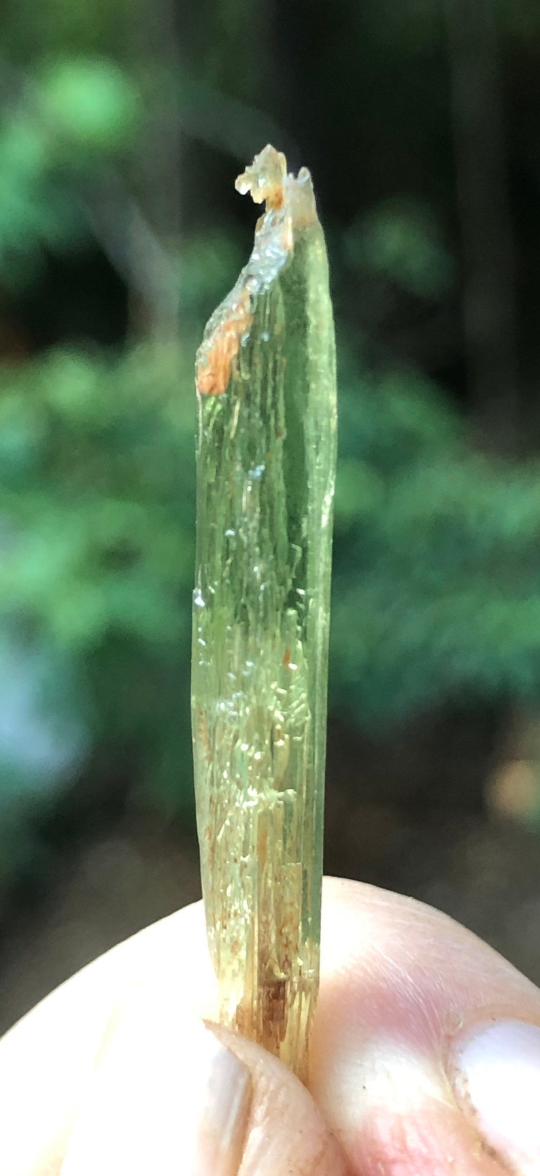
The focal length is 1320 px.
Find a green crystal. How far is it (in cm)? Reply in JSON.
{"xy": [262, 611], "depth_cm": 7.2}
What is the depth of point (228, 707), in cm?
7.4
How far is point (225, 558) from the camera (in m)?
0.072
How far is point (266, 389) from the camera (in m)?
0.069
